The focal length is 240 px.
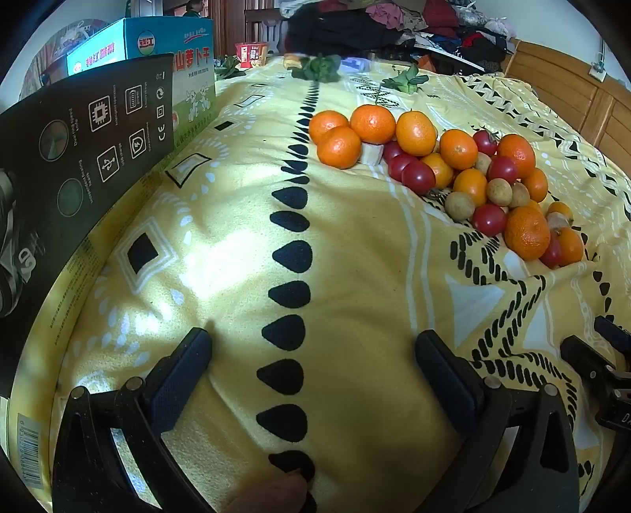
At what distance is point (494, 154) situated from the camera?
0.166 meters

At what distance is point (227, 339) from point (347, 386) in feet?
0.165

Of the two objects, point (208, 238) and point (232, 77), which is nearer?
point (208, 238)

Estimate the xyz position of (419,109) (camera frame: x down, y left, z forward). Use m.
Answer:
(-0.285, -0.194, 0.354)

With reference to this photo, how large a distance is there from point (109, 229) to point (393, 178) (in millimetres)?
214

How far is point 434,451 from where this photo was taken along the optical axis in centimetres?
6.0

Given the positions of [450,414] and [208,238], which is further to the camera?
[208,238]

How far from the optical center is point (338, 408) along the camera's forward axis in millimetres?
74

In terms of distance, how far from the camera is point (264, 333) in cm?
9.2

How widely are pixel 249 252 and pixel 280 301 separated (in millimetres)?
29

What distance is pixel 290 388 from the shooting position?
0.078 m

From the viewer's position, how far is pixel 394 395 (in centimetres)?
7.6

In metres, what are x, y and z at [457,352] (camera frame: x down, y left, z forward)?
(0.040, -0.064, 0.090)

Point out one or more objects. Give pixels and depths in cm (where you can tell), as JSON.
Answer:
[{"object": "black product box", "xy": [78, 158]}, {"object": "yellow patterned blanket", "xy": [347, 276], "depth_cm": 10.7}, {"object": "wooden cabinet", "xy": [571, 94]}, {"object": "red cup", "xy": [250, 53]}, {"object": "blue-green carton", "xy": [177, 38]}]

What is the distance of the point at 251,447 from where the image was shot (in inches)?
2.47

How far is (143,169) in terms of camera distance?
0.369 feet

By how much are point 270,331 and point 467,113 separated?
0.637 meters
